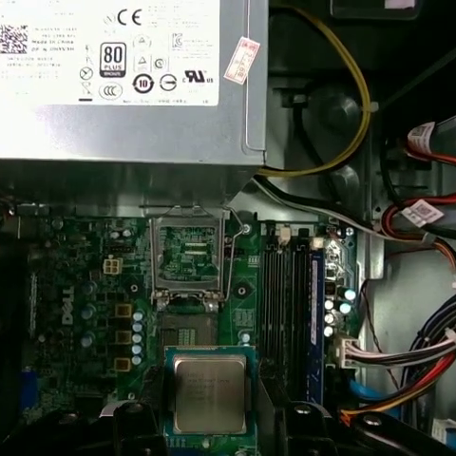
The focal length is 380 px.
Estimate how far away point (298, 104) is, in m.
0.273
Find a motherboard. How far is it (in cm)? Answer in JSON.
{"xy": [202, 296], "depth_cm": 25.6}
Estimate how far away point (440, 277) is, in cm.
27.6
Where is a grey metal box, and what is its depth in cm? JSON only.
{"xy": [149, 156], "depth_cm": 12.4}
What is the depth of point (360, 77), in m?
0.194
